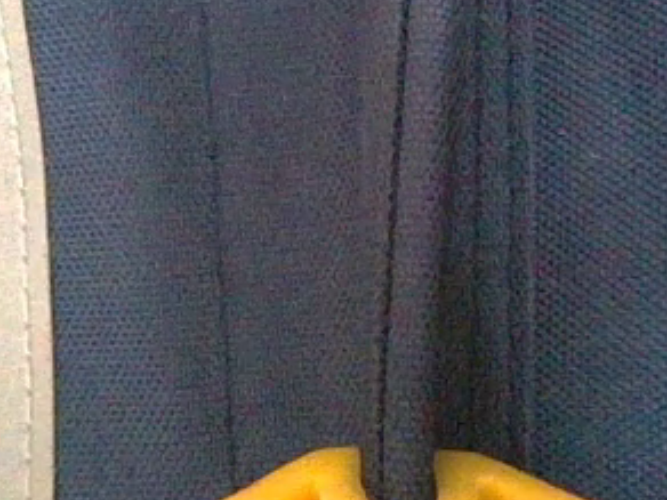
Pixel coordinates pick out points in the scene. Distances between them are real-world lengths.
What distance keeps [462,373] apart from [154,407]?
36 millimetres

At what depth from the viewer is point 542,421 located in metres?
0.101

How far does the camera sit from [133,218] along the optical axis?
10.9 cm

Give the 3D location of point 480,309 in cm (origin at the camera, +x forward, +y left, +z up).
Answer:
(10.1, -1.6, -0.6)

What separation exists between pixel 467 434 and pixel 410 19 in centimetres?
4.5

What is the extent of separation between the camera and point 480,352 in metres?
0.100

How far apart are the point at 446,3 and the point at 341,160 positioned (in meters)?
0.022

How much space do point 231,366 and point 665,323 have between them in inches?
1.95

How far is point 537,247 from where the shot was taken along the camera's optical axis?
102 millimetres

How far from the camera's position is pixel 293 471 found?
0.287ft

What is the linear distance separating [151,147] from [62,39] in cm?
1.7

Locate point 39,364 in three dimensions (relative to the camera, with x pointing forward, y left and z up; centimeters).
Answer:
(10.7, 3.4, -1.3)

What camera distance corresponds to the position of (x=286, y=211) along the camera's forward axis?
0.108 metres

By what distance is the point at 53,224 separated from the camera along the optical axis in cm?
10.9

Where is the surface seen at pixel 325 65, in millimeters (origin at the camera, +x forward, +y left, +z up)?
(106, 1, 22)

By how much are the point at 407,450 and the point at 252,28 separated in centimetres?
5.3

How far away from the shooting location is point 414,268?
0.092 meters

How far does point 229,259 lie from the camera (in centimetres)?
11.0
